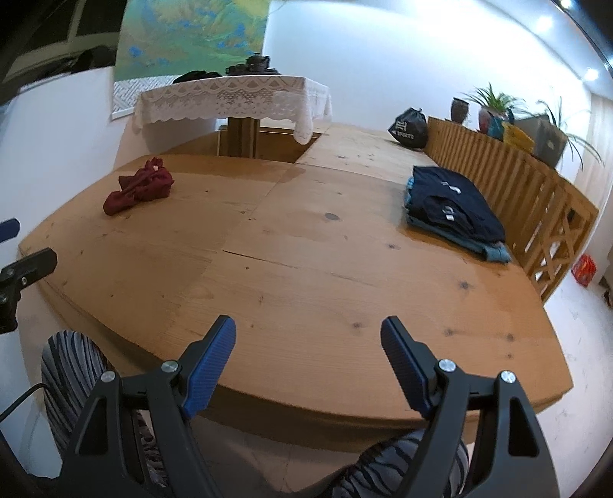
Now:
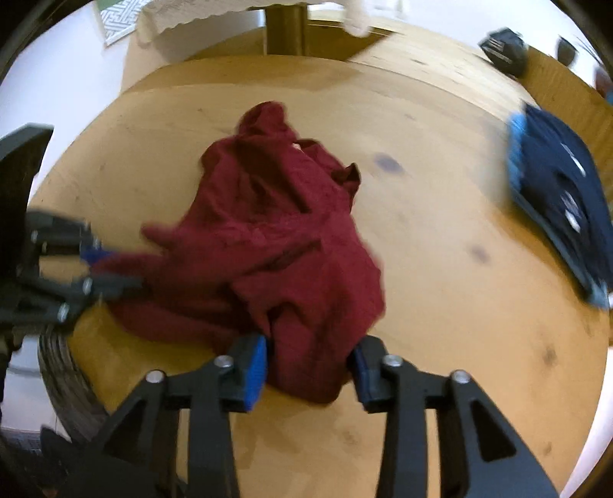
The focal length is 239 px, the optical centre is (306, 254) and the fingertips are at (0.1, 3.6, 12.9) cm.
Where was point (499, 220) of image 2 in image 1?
[401, 232]
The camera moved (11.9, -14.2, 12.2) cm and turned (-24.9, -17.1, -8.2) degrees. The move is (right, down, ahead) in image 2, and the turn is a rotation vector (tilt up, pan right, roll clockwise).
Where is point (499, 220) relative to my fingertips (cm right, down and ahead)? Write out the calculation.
Match in image 1: (401, 232)
Lens distortion: too large to triangulate
Estimated depth ~ 21.6 cm
Right of the camera ~ 23.3 cm
Down from the camera ~ -4.1 cm
Offset = (right, down, depth) - fingertips = (23.3, -4.1, 21.6) - (0.1, 3.6, 12.9) = (23.2, -7.7, 8.7) cm
Between the fingers? no
